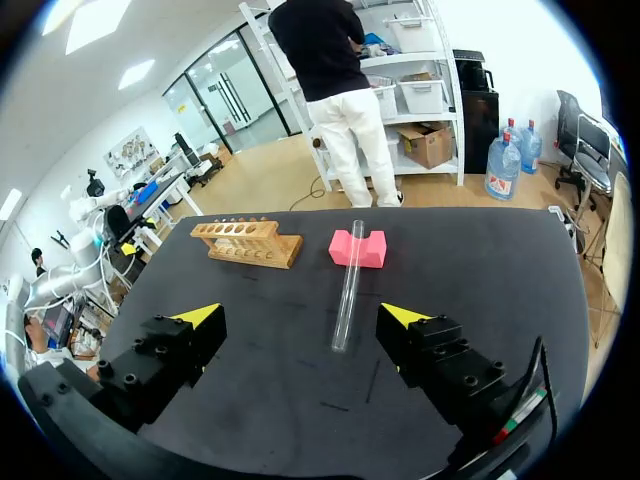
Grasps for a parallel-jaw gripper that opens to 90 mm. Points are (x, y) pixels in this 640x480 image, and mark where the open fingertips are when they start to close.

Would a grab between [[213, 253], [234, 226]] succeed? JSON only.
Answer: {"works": true}

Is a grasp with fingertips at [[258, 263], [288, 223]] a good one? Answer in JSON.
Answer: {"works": false, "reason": "off_balance"}

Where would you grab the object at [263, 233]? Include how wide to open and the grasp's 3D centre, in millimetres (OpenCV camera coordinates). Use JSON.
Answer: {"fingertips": [[228, 254], [254, 220]], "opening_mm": 90, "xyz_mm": [-127, 7, 395]}

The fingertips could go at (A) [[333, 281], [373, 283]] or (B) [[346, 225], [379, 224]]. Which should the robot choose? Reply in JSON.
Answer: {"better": "A", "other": "misses"}

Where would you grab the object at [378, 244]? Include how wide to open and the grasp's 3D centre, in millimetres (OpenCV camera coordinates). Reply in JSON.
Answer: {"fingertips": [[340, 281], [365, 285]], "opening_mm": 39, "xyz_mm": [65, 73, 297]}

